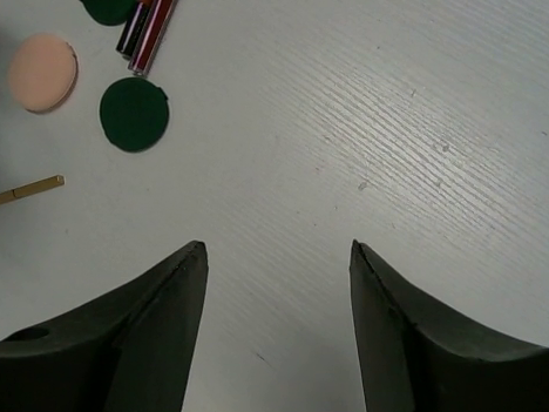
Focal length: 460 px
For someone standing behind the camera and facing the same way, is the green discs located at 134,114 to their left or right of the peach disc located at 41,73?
right
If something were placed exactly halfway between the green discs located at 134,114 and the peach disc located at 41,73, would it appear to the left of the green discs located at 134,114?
yes
